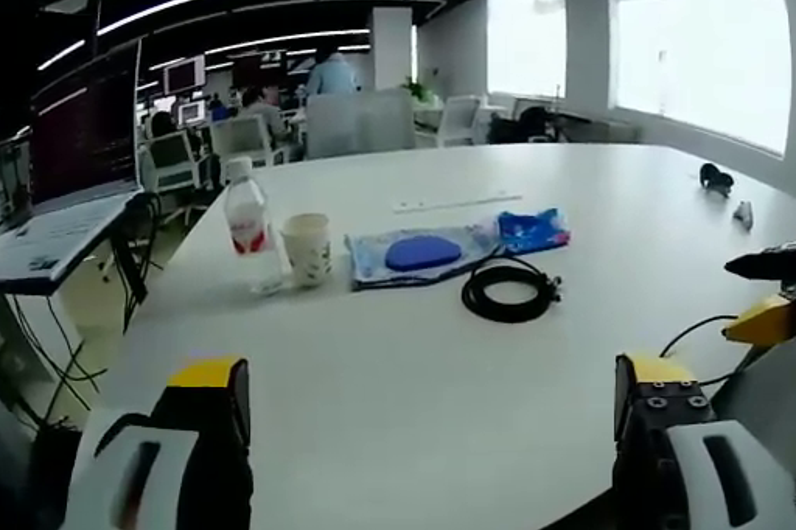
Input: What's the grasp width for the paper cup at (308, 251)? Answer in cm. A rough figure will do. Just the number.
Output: 6
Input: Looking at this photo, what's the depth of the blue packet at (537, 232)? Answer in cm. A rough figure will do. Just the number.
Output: 52
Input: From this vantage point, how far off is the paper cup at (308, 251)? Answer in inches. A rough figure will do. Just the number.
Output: 15
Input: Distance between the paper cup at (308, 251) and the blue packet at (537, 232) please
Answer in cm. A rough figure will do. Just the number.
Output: 36
